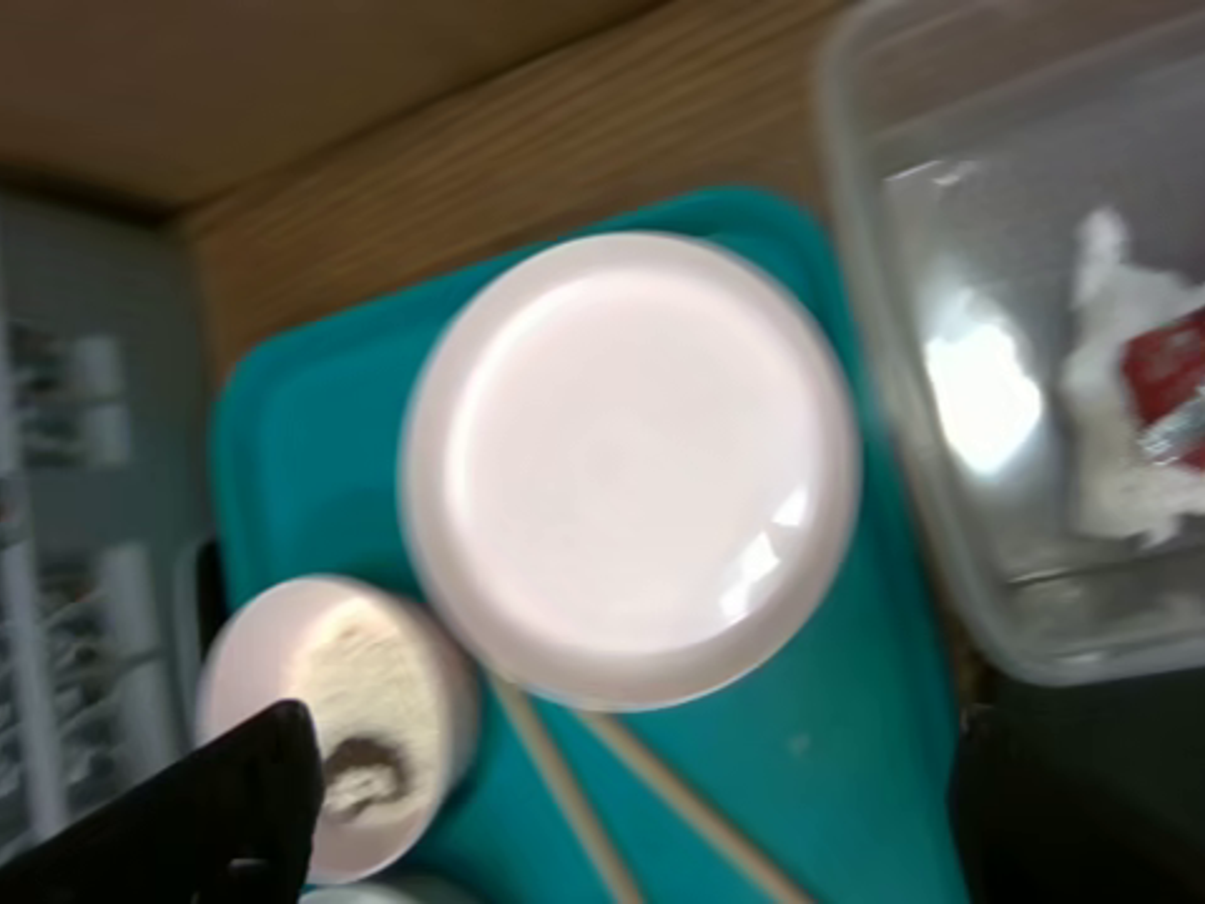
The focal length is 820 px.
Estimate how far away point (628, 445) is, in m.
0.34
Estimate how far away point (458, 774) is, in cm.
32.8
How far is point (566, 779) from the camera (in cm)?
33.8
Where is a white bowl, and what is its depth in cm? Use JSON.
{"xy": [628, 463], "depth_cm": 33.5}
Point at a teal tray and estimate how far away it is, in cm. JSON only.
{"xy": [814, 749], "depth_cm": 30.7}
